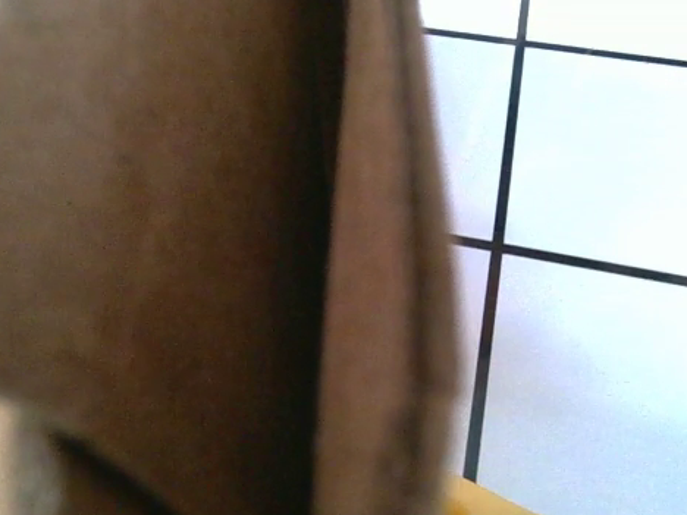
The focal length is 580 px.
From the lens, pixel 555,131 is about 8.9in away.
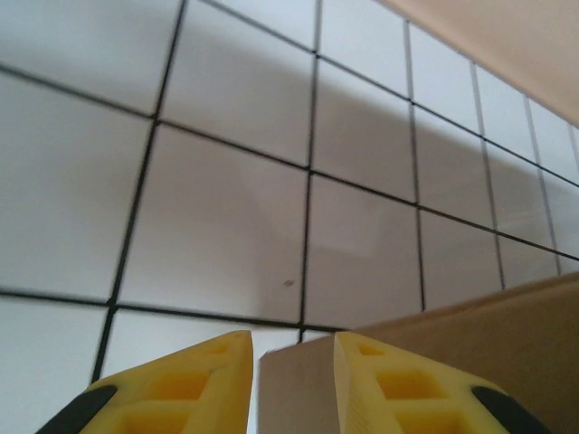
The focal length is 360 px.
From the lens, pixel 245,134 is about 8.7in away.
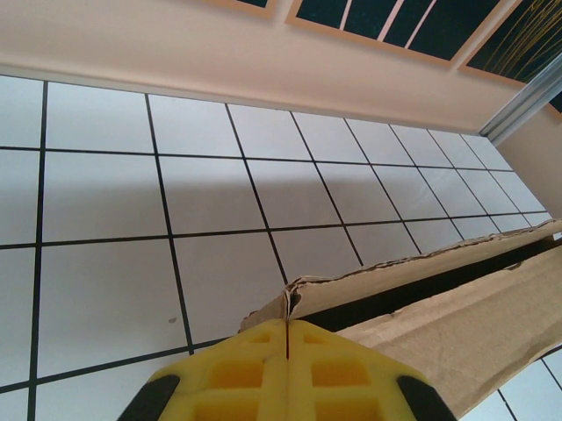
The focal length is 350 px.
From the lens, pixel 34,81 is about 14.0in away.
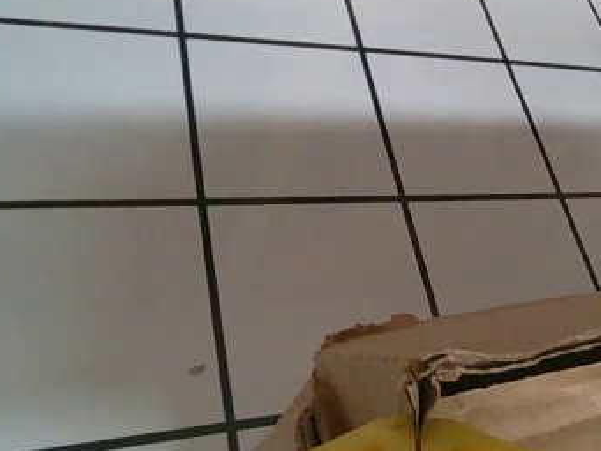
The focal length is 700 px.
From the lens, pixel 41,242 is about 11.5in away.
